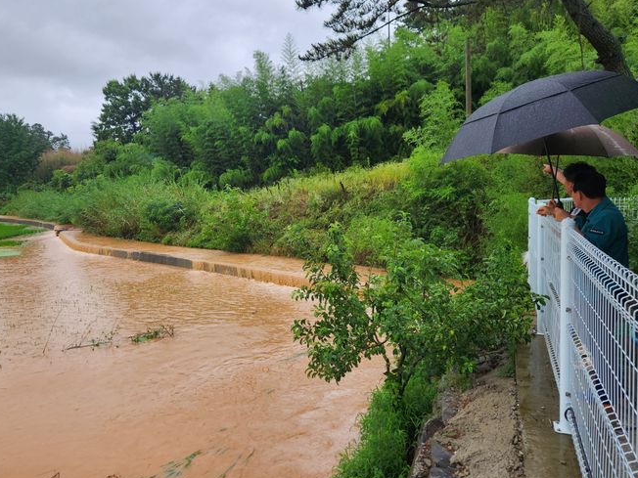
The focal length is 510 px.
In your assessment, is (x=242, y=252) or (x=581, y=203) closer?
(x=581, y=203)

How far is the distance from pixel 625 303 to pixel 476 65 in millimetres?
12213

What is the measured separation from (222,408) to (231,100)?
13716mm

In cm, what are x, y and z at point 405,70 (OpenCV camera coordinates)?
(225, -438, 1314)

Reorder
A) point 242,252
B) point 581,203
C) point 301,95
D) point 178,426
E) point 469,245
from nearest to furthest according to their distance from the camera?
point 581,203, point 178,426, point 469,245, point 242,252, point 301,95

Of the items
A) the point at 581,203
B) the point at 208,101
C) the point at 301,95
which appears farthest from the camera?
the point at 208,101

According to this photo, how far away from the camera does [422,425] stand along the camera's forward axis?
2.90m

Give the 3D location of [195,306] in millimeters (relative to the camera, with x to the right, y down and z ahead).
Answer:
(-1696, 923, 6916)

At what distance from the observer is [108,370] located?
4.66 metres

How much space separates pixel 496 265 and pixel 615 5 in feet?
30.0

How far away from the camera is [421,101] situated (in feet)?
40.3

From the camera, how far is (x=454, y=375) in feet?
10.6

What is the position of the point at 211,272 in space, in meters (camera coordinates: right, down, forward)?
(-1.92, 0.59, 9.03)

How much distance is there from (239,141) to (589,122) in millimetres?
13599

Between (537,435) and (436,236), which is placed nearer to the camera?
(537,435)

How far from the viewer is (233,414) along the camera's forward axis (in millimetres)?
3760

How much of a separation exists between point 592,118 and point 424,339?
1.36m

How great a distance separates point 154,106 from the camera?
2188cm

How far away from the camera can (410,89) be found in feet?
41.8

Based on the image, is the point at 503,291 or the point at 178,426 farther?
the point at 178,426

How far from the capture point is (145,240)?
42.7 feet

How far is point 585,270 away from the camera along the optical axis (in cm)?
176

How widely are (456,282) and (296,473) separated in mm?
3845
